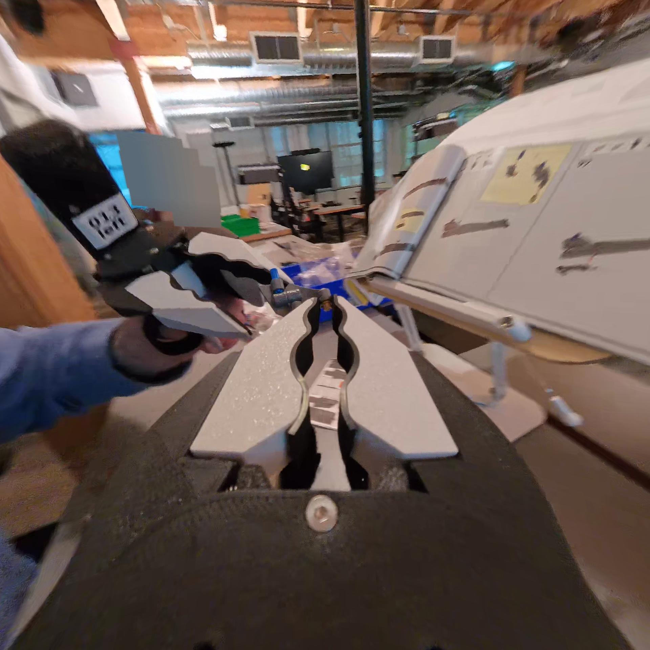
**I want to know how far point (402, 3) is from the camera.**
3.76 metres

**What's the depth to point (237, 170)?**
1.78 metres

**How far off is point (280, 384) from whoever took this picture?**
0.08 metres

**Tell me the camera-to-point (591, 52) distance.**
4.80 metres

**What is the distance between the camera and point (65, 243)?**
3.61 metres

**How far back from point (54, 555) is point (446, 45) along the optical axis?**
4.13 metres

